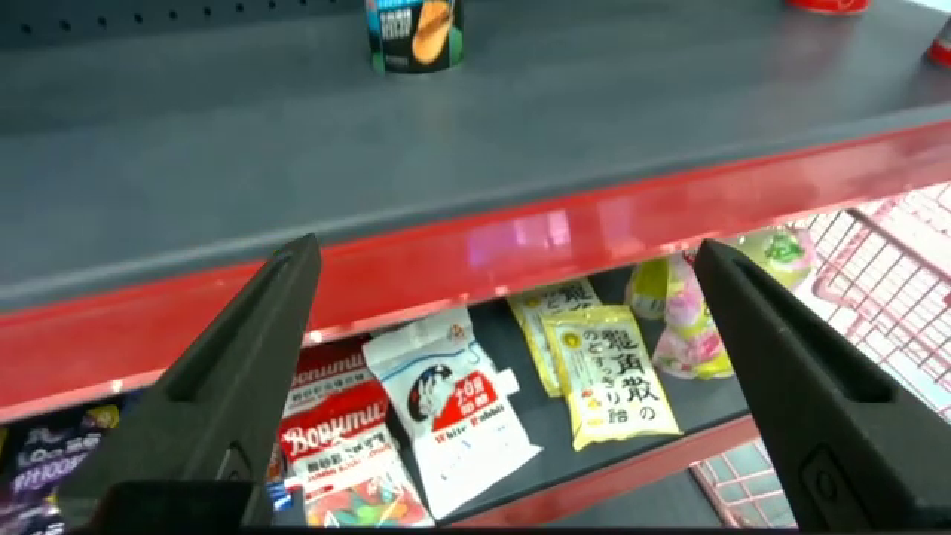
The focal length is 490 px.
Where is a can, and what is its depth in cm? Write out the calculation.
Location: (413, 27)
Opposite edges: (369, 36), (461, 36)
Span in the image = 461 - 369 = 92 px
Real span ≈ 6.0 cm
Depth = focal length * real span / span in the image = 490 * 6.0 / 92 = 32.0 cm
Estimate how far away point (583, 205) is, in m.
0.223
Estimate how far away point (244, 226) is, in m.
0.211
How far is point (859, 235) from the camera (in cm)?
56.4
